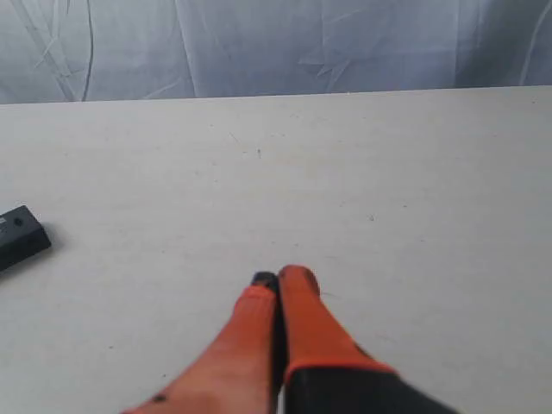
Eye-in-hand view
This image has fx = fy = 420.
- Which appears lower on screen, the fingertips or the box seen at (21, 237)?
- The fingertips.
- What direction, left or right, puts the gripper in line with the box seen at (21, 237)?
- Left.
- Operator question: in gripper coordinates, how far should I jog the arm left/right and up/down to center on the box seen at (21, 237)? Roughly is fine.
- 23 cm left / 10 cm down.
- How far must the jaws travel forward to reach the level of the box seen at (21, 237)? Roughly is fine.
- 26 cm.
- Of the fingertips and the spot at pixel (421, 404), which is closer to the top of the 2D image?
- The fingertips.
